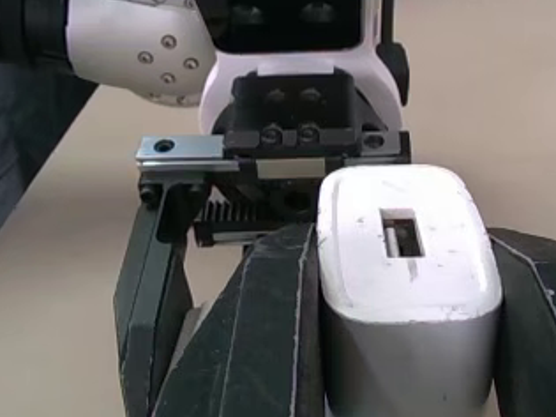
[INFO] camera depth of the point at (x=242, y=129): 17.8 cm
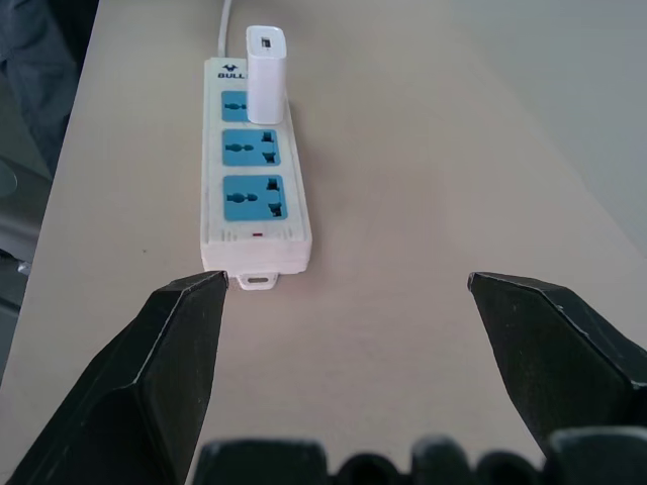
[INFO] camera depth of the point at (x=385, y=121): 34.0 cm
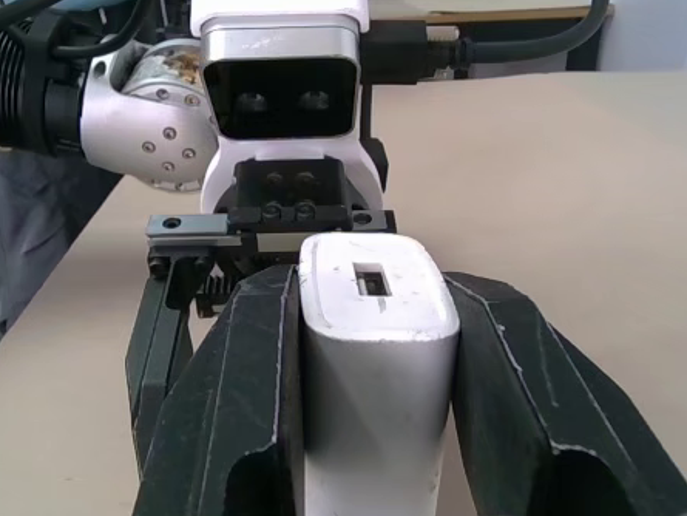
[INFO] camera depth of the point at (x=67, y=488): 17.5 cm
